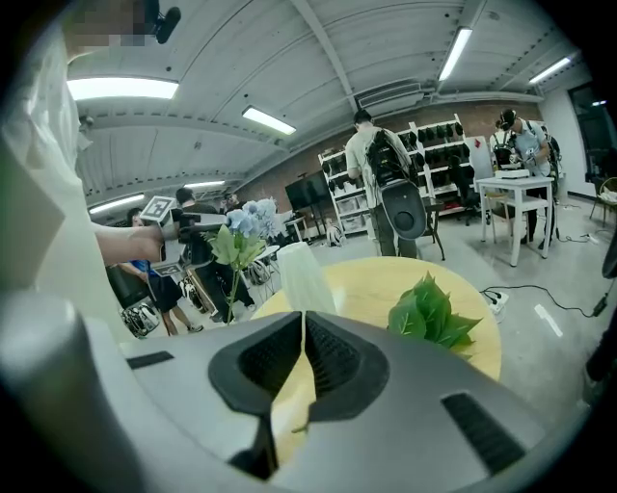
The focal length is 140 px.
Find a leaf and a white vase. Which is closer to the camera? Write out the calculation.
Leaf: at (406, 321), depth: about 15.1 cm
White vase: at (303, 279), depth: about 19.7 cm
Depths: 15.1 < 19.7
Closer: leaf
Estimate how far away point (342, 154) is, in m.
2.687
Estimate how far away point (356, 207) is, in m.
2.946
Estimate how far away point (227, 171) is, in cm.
389.2
